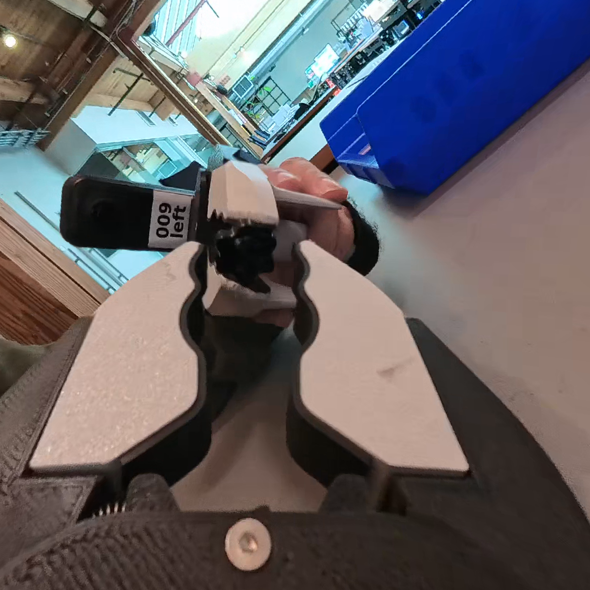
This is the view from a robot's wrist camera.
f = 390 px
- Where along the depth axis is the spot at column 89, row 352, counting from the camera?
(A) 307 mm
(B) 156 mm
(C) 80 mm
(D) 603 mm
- C
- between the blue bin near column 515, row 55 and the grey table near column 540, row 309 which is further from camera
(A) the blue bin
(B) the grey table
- A
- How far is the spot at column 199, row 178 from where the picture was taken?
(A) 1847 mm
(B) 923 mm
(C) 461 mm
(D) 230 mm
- D
